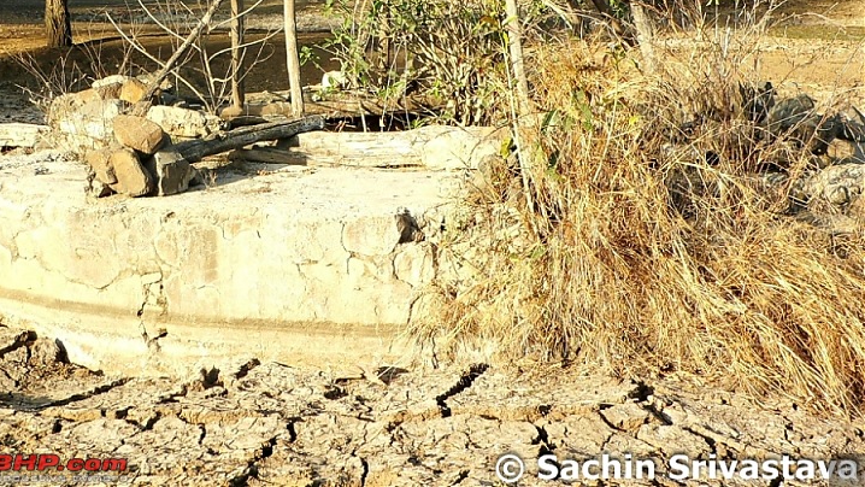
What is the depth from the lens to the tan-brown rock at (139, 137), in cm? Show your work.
Edge pixels: (111, 122), (165, 145)
Actual size parallel to the image plane ≈ 24.9 cm
Size in pixels = √((165 - 111)² + (145 - 122)²) = 59 px
Focal length ≈ 1220 px
Depth = focal length × actual size / size in pixels = 1220 × 24.9 / 59 = 514.9 cm
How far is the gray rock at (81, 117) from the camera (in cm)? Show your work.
Edge pixels: (48, 109), (124, 109)
Actual size parallel to the image plane ≈ 37.7 cm
Size in pixels = 124 - 48 = 76 px
Depth = focal length × actual size / size in pixels = 1220 × 37.7 / 76 = 605.2 cm
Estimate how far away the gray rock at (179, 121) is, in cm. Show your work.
Edge pixels: (147, 116), (220, 130)
Actual size parallel to the image plane ≈ 36.7 cm
Size in pixels = √((220 - 147)² + (130 - 116)²) = 74 px
Depth = focal length × actual size / size in pixels = 1220 × 36.7 / 74 = 605.1 cm
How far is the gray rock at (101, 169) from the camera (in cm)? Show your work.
Edge pixels: (99, 149), (107, 186)
Actual size parallel to the image plane ≈ 16.0 cm
Size in pixels = √((107 - 99)² + (186 - 149)²) = 38 px
Depth = focal length × actual size / size in pixels = 1220 × 16.0 / 38 = 513.7 cm
